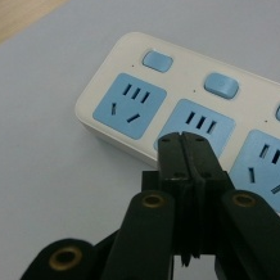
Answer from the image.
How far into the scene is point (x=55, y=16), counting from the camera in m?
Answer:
Around 0.246 meters.
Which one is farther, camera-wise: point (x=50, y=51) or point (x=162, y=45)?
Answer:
Point (x=50, y=51).
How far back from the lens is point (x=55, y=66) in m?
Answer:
Around 0.225 meters.
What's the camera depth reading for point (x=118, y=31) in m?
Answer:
Around 0.225 meters.
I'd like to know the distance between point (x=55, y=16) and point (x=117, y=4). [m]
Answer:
Around 0.056 meters.
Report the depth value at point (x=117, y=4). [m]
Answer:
Around 0.236 meters.
